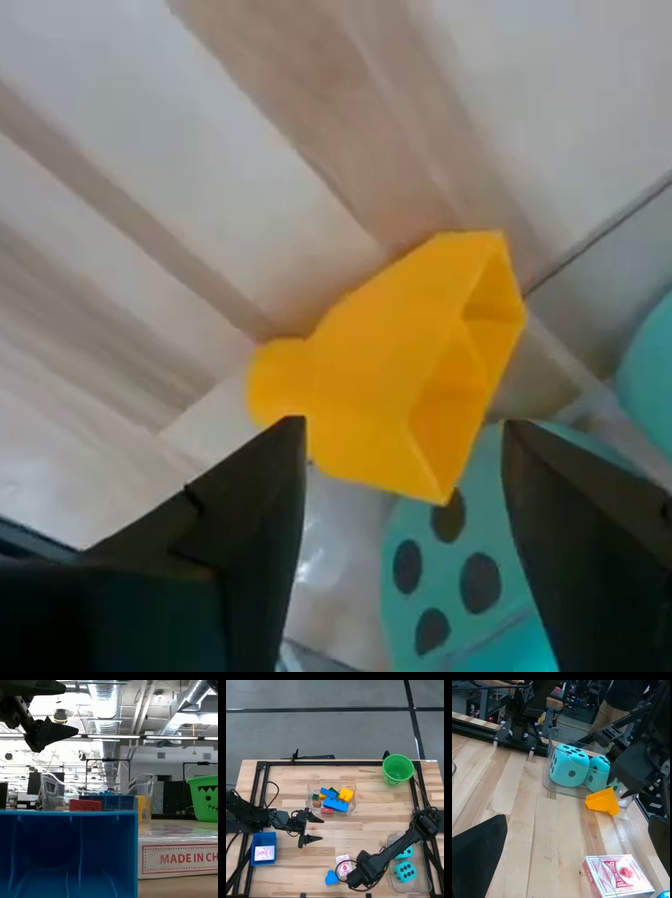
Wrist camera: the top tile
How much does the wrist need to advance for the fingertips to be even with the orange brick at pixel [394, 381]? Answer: 1.1 inches
